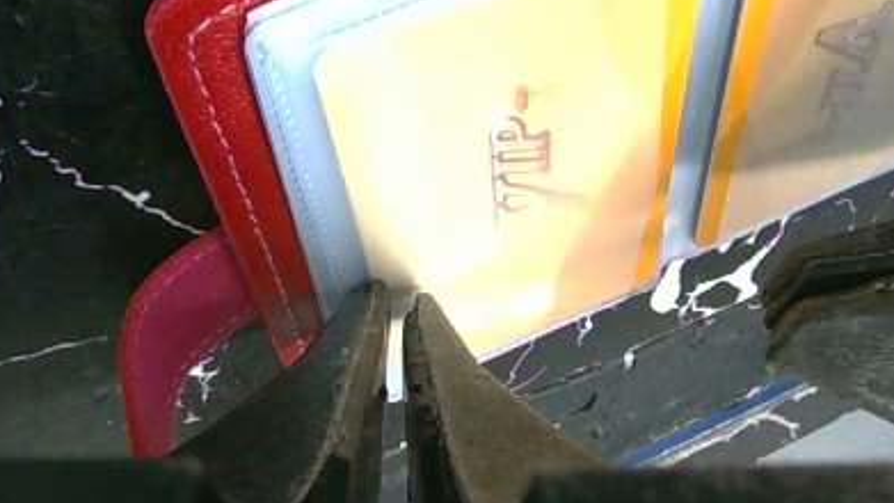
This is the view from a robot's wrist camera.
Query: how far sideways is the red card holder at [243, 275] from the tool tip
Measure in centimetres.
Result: It's 2.1 centimetres left.
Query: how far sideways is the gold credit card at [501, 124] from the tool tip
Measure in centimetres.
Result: It's 1.6 centimetres right.
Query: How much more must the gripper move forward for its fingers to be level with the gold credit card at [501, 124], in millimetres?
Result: The gold credit card at [501, 124] is 7 millimetres ahead.
